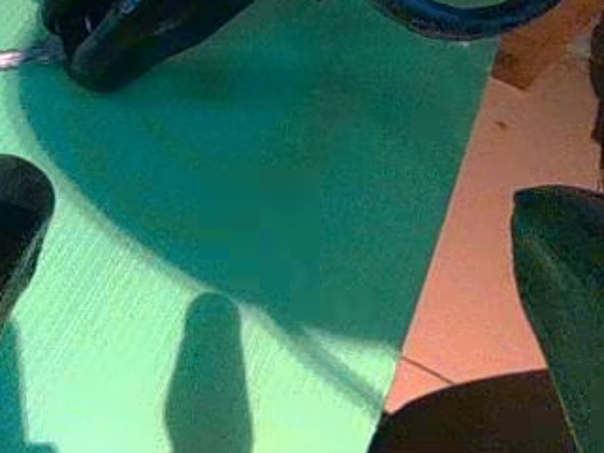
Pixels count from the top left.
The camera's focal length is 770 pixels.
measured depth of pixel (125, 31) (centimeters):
20.8
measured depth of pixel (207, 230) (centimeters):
21.9
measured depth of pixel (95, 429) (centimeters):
18.4
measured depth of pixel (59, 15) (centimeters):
22.7
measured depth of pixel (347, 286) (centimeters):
22.9
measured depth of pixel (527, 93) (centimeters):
106.2
